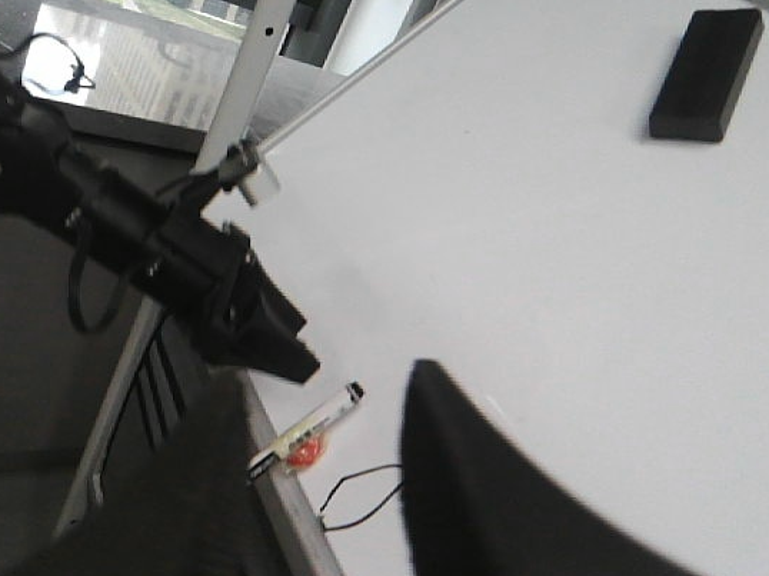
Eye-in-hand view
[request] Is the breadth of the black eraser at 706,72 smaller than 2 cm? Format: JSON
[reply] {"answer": false}
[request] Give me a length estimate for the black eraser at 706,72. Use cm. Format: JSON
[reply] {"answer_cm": 11.2}
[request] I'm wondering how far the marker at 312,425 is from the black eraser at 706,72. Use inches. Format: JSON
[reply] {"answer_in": 15.5}
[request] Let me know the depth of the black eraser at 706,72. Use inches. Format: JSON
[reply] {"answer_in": 20.5}
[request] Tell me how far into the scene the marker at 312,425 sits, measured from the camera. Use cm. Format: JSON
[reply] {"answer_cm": 52.9}
